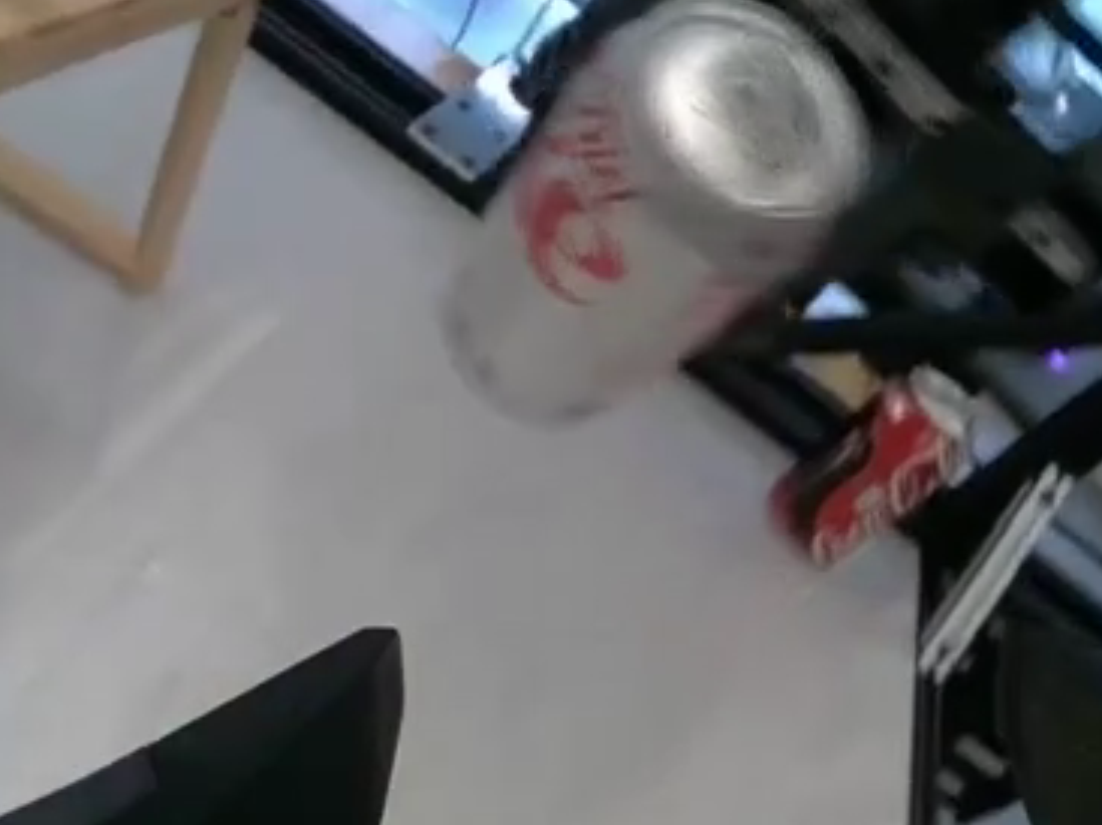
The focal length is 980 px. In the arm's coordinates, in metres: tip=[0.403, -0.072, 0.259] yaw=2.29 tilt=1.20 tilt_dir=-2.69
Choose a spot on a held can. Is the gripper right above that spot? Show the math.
Held can: at (639, 203)
Where the gripper would land: below the picture
Offset right in the picture ≈ 0.003 m
Offset up in the picture ≈ 0.122 m
Picture right, in the arm's axes = (cos(yaw), sin(yaw)) = (cos(2.29), sin(2.29)) = (-0.659, 0.752)
Picture up, in the arm's axes = (-sin(yaw), cos(yaw)) = (-0.752, -0.659)
Move = offset right × picture right + offset up × picture up = 0.003 × (-0.659, 0.752) + 0.122 × (-0.752, -0.659) = (-0.094, -0.078) m
Target = tip + move = (0.403, -0.072) + (-0.094, -0.078) = (0.309, -0.150) m
Length of the move = √((-0.094)² + (-0.078)²) = 0.122 m
Lined up (within 0.02 m)? 0.122 ≥ 0.02, so no
